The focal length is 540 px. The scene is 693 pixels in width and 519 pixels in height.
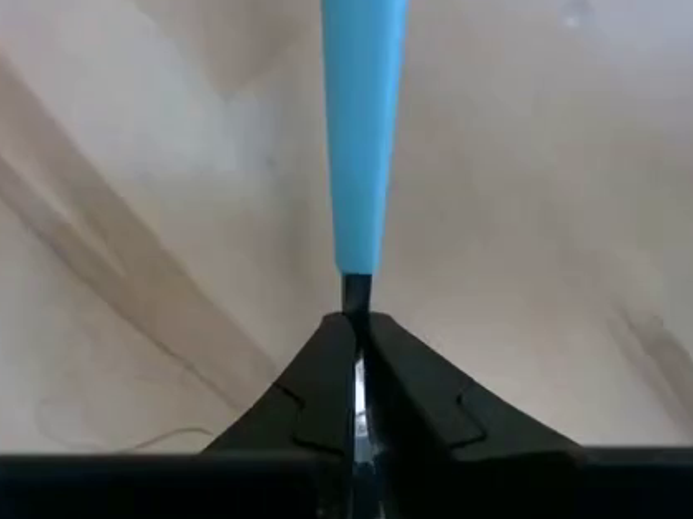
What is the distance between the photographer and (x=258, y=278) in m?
0.124

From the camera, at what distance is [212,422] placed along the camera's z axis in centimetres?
13.2

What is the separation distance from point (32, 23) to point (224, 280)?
68 millimetres

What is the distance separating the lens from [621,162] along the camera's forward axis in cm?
12.2

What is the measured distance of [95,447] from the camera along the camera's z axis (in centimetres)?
13.2

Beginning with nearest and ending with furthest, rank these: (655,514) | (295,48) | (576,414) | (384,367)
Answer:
1. (655,514)
2. (384,367)
3. (295,48)
4. (576,414)

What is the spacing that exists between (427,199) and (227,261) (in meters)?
0.047

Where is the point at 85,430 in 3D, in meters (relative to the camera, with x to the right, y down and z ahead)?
(-0.066, 0.043, 0.131)

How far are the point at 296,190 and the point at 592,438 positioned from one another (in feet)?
0.315

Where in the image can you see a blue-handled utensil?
[366,116]

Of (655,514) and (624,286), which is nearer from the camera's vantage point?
(655,514)

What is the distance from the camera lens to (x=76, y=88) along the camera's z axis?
0.367ft

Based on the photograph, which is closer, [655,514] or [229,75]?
[655,514]

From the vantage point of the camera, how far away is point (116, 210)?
0.390ft

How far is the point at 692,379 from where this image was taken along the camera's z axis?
13.6 cm

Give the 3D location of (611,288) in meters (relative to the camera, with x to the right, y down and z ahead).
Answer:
(0.061, 0.007, 0.129)

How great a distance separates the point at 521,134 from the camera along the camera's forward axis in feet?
0.388

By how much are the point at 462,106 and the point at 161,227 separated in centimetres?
7.1
